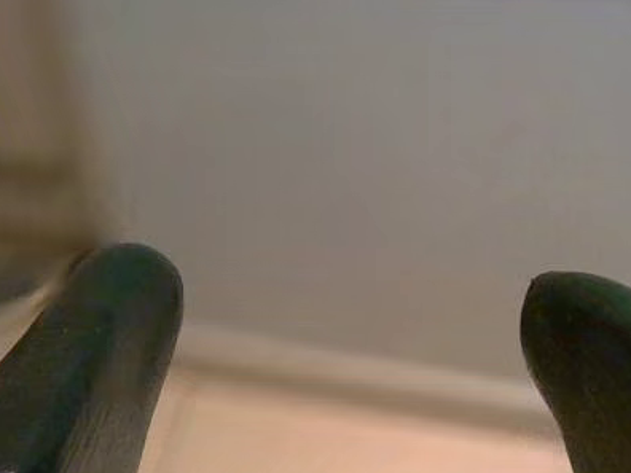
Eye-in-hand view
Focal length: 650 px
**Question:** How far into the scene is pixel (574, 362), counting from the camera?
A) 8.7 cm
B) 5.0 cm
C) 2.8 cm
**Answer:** A)

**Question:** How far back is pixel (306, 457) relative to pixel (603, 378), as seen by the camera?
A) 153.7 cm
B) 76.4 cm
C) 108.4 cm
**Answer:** B)

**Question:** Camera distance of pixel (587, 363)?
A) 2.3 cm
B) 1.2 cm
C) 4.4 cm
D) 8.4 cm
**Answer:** D)

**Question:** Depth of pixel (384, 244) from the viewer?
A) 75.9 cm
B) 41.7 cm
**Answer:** A)

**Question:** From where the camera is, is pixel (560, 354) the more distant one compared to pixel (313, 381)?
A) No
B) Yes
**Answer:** A)

